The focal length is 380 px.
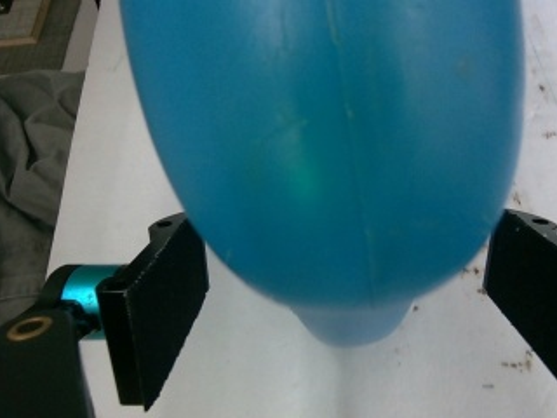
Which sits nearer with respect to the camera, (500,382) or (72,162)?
(500,382)

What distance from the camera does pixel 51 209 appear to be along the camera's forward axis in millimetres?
291

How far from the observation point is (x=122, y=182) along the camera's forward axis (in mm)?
237

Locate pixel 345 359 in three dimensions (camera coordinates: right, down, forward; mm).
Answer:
(32, 71, 177)

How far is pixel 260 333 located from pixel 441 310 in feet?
0.292

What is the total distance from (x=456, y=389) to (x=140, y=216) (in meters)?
0.188

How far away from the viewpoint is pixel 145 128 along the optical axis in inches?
9.84

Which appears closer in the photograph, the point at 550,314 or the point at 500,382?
the point at 550,314

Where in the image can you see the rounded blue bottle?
(329, 131)

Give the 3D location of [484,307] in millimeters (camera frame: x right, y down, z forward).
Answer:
(99, 47, 174)

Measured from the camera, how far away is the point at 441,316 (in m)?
0.176

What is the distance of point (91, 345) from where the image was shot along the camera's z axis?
20.2 cm

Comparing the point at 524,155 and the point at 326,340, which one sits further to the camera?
the point at 524,155

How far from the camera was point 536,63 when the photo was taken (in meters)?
0.218

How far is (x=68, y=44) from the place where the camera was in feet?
4.231

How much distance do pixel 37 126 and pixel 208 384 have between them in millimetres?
242

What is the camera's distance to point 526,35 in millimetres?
226

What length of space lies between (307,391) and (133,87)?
220 millimetres
